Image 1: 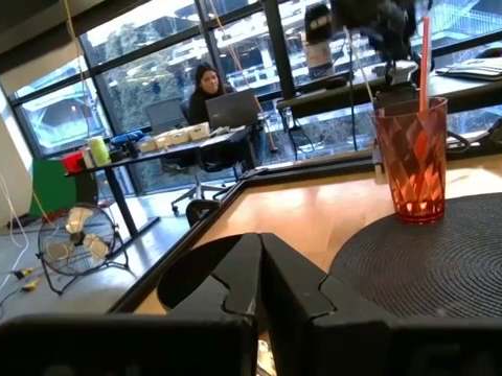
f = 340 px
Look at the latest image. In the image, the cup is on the right.
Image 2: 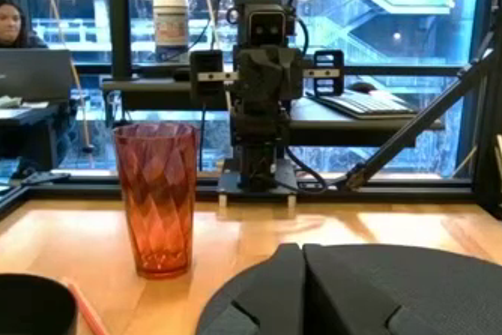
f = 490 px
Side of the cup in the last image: left.
